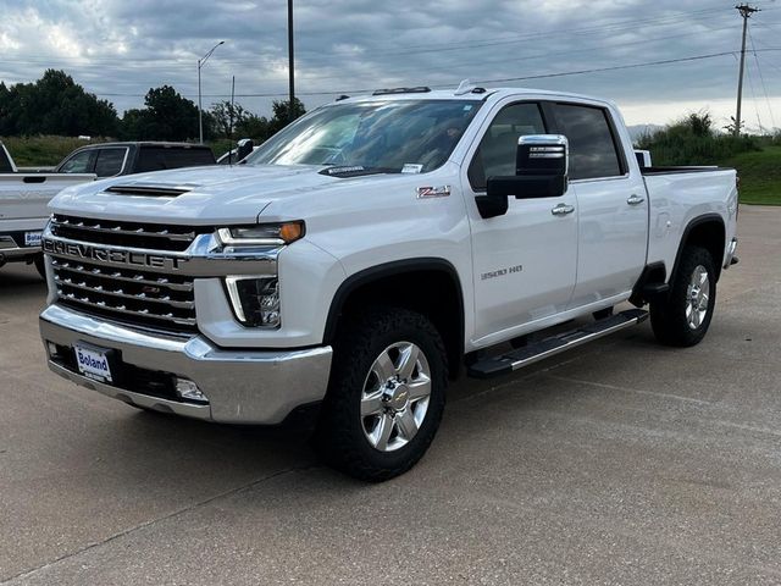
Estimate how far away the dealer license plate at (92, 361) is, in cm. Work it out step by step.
Opposite edges: (74, 346), (111, 381)
True span: about 24.9 cm
Span in pixels = sqrt((111 - 74)^2 + (381 - 346)^2) = 51 px
Focal length: about 800 px
Distance from the camera = focal length * true span / span in pixels = 800 * 24.9 / 51 = 390.6 cm
